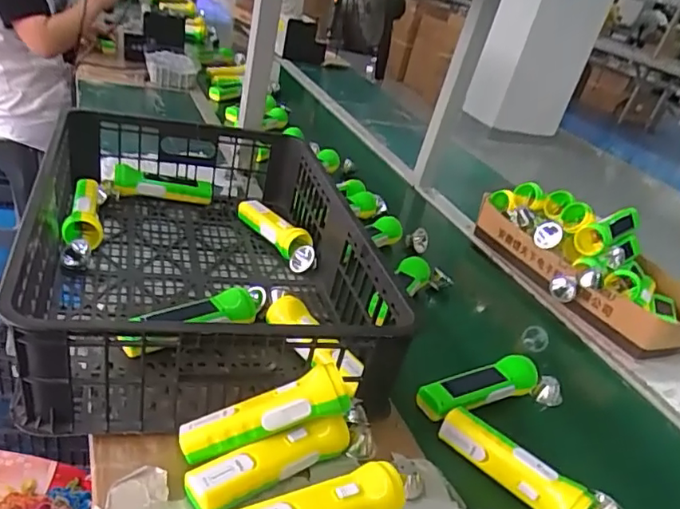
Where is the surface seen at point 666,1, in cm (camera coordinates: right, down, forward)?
(124.8, -95.6, 245.8)

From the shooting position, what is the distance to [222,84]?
3.739ft

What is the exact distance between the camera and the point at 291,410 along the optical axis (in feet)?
1.599

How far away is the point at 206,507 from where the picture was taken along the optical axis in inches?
17.11

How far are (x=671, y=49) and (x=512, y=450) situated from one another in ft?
7.954

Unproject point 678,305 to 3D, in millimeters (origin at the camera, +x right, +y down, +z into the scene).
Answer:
(491, 80, 862)

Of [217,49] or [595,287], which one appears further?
[217,49]

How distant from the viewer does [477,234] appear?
3.333 feet

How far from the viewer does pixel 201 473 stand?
0.448m

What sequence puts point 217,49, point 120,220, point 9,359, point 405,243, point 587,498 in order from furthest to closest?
point 217,49
point 9,359
point 405,243
point 120,220
point 587,498

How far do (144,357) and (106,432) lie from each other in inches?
3.98

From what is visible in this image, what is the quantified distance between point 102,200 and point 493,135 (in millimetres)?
2043

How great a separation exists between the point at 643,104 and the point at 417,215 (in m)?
1.891

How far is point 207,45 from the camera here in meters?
1.239

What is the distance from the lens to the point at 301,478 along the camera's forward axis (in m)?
0.510

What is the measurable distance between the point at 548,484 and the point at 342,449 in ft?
0.651

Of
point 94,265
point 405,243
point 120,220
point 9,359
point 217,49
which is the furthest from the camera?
point 217,49

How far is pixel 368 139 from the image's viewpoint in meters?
1.224

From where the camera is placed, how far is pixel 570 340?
2.798 ft

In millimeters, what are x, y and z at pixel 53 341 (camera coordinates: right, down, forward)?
(-227, 69, 422)

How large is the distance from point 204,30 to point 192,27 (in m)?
0.027

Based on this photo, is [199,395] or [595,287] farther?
[595,287]

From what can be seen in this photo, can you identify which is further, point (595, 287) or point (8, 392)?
point (8, 392)
